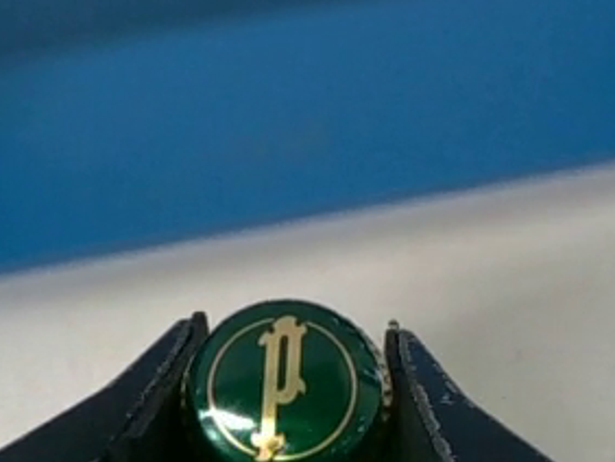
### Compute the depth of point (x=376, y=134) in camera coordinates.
about 15.9 inches

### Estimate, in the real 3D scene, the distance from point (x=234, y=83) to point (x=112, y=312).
about 4.9 inches

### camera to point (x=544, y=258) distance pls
about 15.1 inches

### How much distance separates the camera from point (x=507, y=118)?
about 15.9 inches

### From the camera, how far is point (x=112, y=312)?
about 15.2 inches

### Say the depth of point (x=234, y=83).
about 16.5 inches

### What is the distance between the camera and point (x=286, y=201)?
about 15.5 inches

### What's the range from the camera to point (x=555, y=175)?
about 15.8 inches

